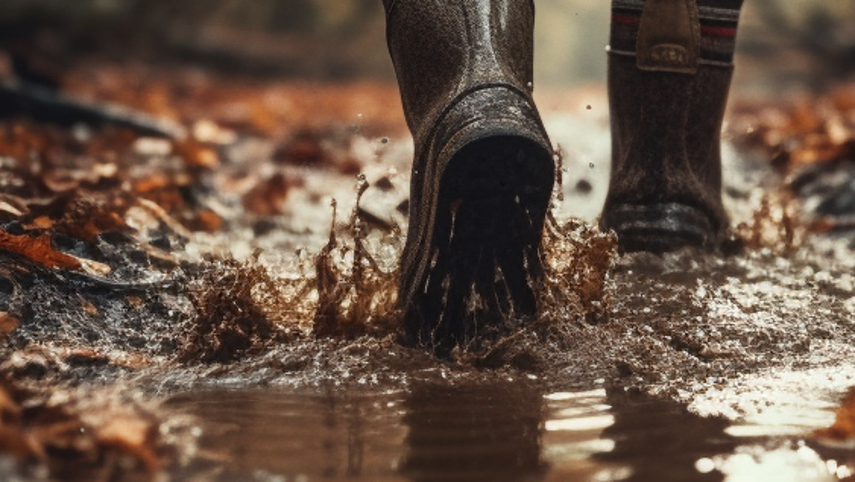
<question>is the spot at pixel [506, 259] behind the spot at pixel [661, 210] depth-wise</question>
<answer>No.</answer>
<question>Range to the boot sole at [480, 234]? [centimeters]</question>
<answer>112.9cm.</answer>
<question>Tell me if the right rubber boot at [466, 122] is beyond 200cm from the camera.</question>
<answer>No.</answer>
